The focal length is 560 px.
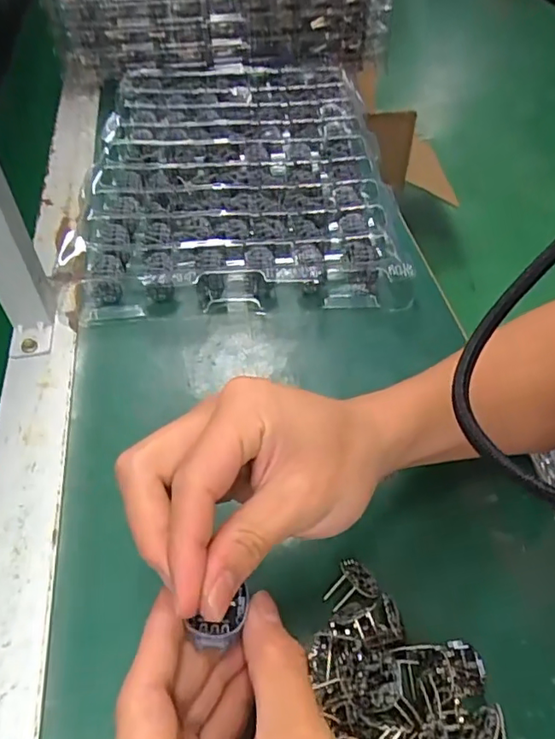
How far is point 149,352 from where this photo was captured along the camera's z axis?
0.43 metres

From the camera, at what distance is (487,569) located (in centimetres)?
30.9

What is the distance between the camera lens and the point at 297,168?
54.9cm

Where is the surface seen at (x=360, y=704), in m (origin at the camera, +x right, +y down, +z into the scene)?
(0.038, 0.152, 0.253)

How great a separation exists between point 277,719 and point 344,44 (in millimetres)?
766

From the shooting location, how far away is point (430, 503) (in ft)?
1.08

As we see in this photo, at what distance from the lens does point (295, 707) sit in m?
0.17

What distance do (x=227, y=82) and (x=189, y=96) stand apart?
0.05 meters

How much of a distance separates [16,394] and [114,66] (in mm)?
503

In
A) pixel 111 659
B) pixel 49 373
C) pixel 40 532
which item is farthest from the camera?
pixel 49 373

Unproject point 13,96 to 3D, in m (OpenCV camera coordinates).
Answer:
(-0.393, -0.406, 0.832)

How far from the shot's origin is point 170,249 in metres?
0.47

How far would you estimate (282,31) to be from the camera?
2.267 ft

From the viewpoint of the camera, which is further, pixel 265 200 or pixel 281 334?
pixel 265 200

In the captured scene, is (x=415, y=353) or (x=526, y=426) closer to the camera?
(x=526, y=426)

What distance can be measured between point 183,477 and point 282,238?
0.32m

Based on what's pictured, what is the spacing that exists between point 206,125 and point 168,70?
0.527 ft

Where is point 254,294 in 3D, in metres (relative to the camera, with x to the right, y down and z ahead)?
(-0.019, -0.061, 0.453)

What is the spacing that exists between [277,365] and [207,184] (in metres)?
0.21

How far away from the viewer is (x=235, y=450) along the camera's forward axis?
0.680 ft

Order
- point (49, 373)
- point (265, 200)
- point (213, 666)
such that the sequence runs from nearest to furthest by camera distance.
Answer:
point (213, 666) < point (49, 373) < point (265, 200)

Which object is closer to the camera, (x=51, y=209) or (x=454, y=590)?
(x=454, y=590)

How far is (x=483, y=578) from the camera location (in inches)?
12.05
